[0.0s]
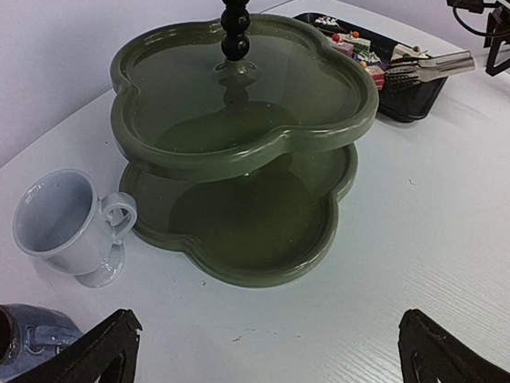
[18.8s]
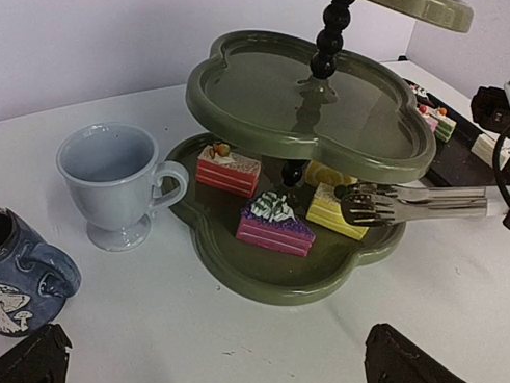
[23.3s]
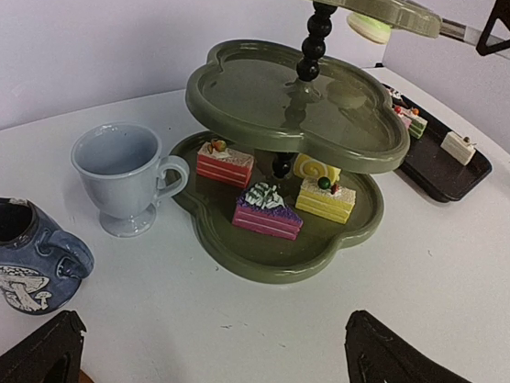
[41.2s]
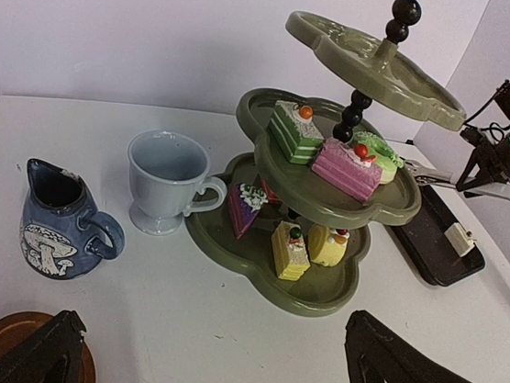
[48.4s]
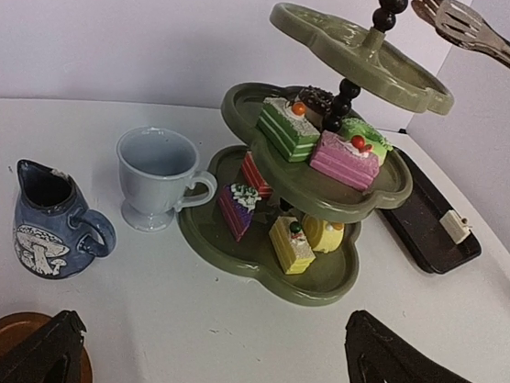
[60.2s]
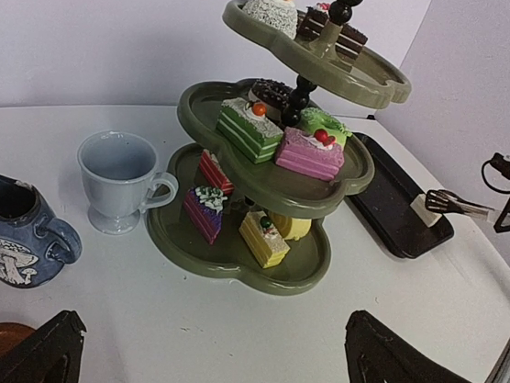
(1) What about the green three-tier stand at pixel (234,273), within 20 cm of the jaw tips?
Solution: no
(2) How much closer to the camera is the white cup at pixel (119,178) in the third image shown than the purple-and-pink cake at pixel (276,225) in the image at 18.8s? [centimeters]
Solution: 6.6 cm
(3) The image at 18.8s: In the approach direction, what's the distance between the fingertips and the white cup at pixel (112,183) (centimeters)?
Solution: approx. 16.5 cm
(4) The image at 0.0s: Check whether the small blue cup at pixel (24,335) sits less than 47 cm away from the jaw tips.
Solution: yes
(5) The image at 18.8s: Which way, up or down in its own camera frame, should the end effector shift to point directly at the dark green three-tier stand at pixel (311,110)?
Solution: up
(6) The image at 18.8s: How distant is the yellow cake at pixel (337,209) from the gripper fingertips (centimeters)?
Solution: approx. 27.5 cm
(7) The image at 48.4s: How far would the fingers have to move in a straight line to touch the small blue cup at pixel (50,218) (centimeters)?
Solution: approx. 20.4 cm
